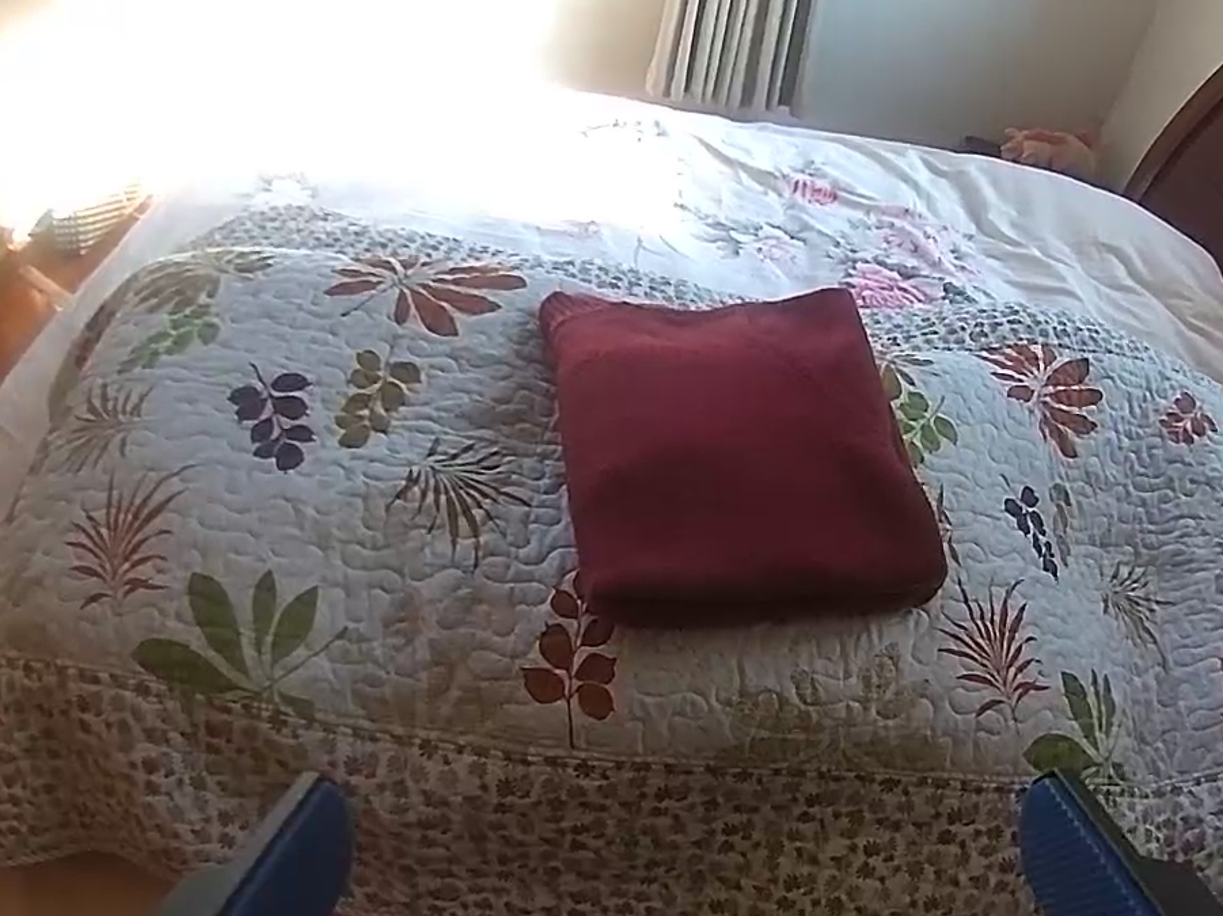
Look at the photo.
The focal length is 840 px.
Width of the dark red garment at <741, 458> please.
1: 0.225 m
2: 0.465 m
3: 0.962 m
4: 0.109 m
1
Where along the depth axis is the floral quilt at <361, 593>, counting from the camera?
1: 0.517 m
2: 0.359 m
1
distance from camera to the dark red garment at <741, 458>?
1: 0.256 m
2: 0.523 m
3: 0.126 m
2
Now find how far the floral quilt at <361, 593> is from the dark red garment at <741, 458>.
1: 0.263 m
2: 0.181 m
1
